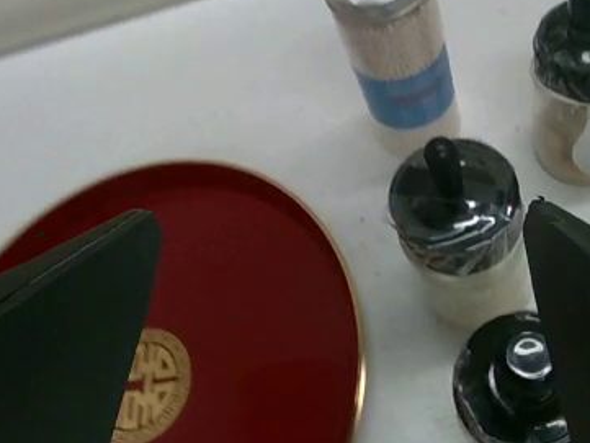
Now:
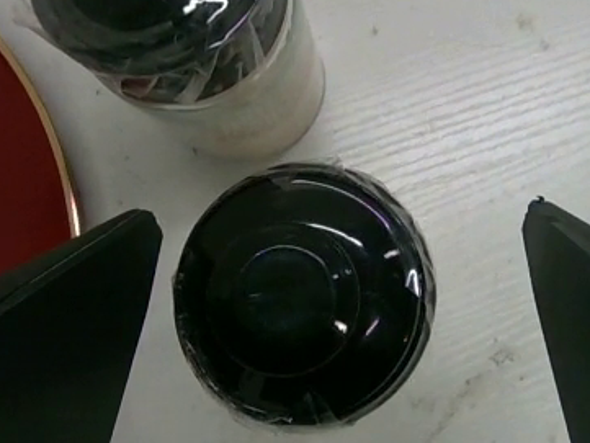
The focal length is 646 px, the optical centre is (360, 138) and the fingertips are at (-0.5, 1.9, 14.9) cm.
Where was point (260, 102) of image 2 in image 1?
[496, 286]
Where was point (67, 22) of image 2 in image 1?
[408, 222]
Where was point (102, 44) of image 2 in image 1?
[424, 235]
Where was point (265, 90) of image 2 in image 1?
[502, 278]
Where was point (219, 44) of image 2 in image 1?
[488, 242]
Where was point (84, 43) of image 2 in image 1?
[415, 234]
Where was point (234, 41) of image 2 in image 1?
[496, 241]
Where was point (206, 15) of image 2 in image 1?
[482, 226]
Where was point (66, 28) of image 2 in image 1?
[407, 225]
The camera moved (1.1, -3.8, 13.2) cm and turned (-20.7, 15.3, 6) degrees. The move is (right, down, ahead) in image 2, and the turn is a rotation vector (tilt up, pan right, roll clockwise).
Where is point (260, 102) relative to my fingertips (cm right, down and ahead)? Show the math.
In image 1: (496, 286)
Lens distortion: small
Without the rotation = (496, 286) rotated by (20.7, -15.3, -6) degrees = (321, 42)
Parallax in x = 321 - 260 = 61 px
Pixels from centre = 321 - 360 = -39 px
Depth = (focal length × move right - pixels from centre × move ahead) / parallax = (646 × 1.1 - (-39) × 13.2) / 61 = (710.6 - (-514.8)) / 61 = 1225.4 / 61 = 20.1 cm
Right of the camera = (x - centre x) × depth / focal length = (260 - 360) × 20.1 / 646 = -3.1 cm
Down from the camera = (y - centre y) × depth / focal length = (102 - 138) × 20.1 / 646 = -1.1 cm
Offset = (right, down, depth) - fingertips = (-3.1, -1.1, 20.1) - (-0.5, 1.9, 14.9) = (-2.6, -3.0, 5.2) cm
Between the fingers? no
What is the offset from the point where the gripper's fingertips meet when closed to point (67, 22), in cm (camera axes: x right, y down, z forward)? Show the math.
In image 1: (408, 222)
Lens distortion: small
Without the rotation = (408, 222) rotated by (20.7, -15.3, -6) degrees = (228, -12)
Parallax in x = 228 - 67 = 161 px
Pixels from centre = 228 - 360 = -132 px
Depth = (focal length × move right - pixels from centre × move ahead) / parallax = (646 × 1.1 - (-132) × 13.2) / 161 = (710.6 - (-1742.4)) / 161 = 2453 / 161 = 15.2 cm
Right of the camera = (x - centre x) × depth / focal length = (67 - 360) × 15.2 / 646 = -6.9 cm
Down from the camera = (y - centre y) × depth / focal length = (22 - 138) × 15.2 / 646 = -2.7 cm
Offset = (right, down, depth) - fingertips = (-6.9, -2.7, 15.2) - (-0.5, 1.9, 14.9) = (-6.4, -4.6, 0.3) cm
Between the fingers? no
